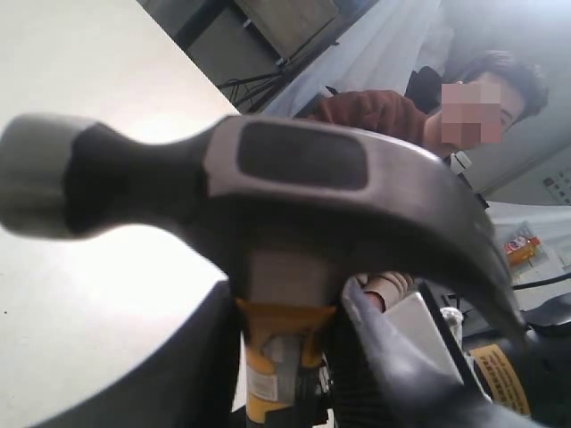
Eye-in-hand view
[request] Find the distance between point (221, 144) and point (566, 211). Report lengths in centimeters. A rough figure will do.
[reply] From point (221, 144) to point (566, 211) it is 267 cm.
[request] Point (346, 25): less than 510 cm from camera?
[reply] Yes.
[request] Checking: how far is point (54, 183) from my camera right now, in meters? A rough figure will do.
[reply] Relative to the camera, point (54, 183) sits at a depth of 0.06 m.
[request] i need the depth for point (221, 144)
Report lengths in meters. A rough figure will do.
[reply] Point (221, 144) appears at a camera distance of 0.06 m.
